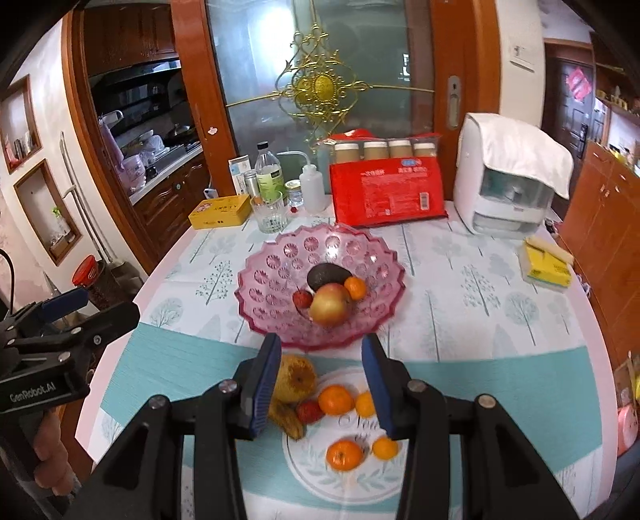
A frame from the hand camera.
<question>Camera-to-white plate at pixel (320, 472) range?</question>
<answer>240mm.</answer>
<question>Tell me the distance from the camera to the apple at pixel (330, 306).</question>
<answer>354mm.</answer>
<question>What's farther from the viewpoint: the avocado at pixel (326, 274) or the yellow tin at pixel (220, 212)?</question>
<answer>The yellow tin.</answer>
<question>Guess how far the small red fruit at pixel (302, 298) is from the lens.</question>
<answer>416mm.</answer>
<question>Let me know the depth of the point at (295, 193).</question>
<answer>660mm.</answer>
<question>what's the real distance the avocado at pixel (326, 274) to the apple at pixel (330, 306)</question>
<answer>75mm.</answer>
